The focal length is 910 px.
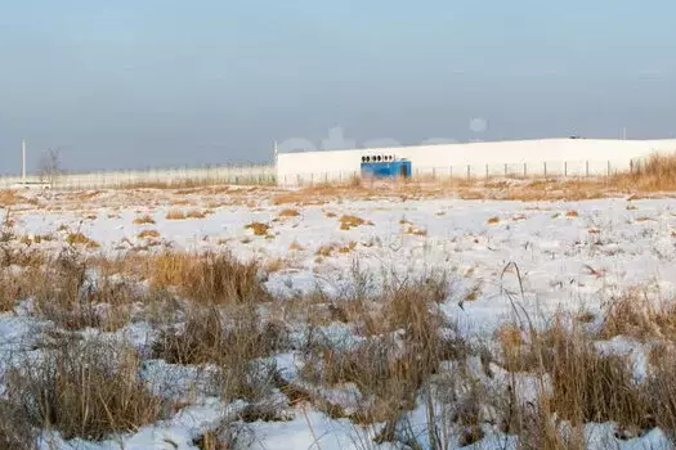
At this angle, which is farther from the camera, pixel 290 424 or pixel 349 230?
pixel 349 230

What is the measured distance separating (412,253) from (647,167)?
2814 cm

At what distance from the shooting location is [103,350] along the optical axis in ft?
18.8

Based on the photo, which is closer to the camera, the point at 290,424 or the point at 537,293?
the point at 290,424

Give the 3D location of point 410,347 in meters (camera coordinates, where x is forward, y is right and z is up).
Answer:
(5.67, 0.45, -0.76)

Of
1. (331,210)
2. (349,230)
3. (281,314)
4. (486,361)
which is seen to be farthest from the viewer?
(331,210)

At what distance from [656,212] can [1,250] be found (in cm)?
1177

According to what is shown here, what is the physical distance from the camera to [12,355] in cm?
583

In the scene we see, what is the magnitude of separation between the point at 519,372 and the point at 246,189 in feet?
145

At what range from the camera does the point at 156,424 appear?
468 cm

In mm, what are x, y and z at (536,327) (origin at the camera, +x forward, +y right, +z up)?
(6459, 1415, -727)

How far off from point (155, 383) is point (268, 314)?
2.12 m

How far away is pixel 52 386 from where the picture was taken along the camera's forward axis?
15.9 feet

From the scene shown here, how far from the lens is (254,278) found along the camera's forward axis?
8907 millimetres

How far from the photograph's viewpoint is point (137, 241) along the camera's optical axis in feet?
48.3

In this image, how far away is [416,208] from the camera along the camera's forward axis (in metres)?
21.1

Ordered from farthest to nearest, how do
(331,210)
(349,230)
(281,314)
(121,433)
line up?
(331,210) → (349,230) → (281,314) → (121,433)

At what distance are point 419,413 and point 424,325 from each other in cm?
143

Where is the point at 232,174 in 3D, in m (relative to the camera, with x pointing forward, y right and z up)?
(74.95, -8.63, 4.21)

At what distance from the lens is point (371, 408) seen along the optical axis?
477cm

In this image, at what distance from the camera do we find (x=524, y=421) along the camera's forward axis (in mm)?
4173

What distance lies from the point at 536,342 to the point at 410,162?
212 ft

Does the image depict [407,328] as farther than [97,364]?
Yes
